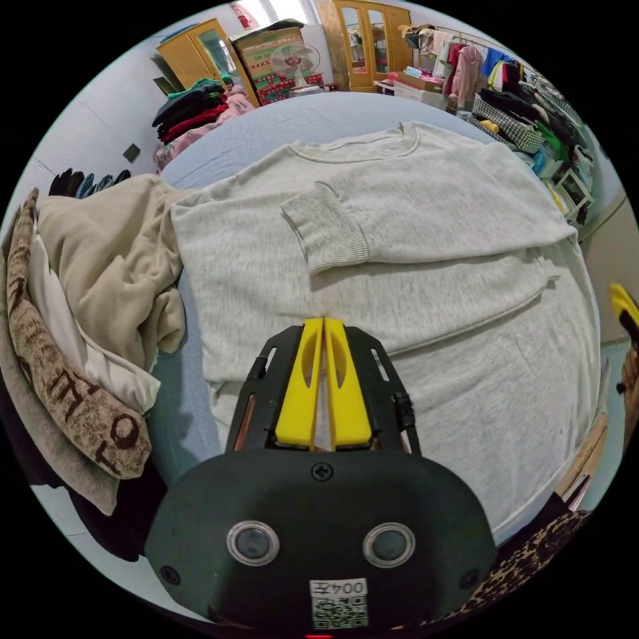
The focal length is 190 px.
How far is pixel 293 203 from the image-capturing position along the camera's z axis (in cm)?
17.9

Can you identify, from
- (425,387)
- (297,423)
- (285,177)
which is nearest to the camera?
(297,423)

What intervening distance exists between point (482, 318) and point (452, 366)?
0.053 metres

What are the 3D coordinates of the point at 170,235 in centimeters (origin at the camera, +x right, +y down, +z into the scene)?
(-20.9, -12.3, 19.0)

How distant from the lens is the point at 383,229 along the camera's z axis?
0.156m

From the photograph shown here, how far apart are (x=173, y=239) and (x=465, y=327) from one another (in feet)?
1.166

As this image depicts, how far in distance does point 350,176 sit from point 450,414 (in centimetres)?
27.0

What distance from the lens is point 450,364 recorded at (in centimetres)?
14.0

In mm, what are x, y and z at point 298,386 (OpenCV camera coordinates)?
(-10, 26, 78)

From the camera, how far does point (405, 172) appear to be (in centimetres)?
17.2

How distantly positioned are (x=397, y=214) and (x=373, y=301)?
95mm

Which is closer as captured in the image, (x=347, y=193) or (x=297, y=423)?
(x=297, y=423)

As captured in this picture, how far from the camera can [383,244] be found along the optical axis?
15.4cm

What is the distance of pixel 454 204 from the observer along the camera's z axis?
0.152 metres

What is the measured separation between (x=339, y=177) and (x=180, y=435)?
36.9cm

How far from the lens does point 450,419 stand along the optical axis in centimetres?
13.2

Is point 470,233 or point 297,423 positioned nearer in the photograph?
point 297,423

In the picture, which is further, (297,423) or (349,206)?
(349,206)

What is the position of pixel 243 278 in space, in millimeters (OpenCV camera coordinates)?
(-75, -45, 169)

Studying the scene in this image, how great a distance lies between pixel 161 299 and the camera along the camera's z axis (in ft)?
0.558

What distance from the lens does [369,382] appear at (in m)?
0.079

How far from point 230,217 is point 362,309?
18.7 cm

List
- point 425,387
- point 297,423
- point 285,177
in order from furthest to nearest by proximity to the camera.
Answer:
point 285,177, point 425,387, point 297,423
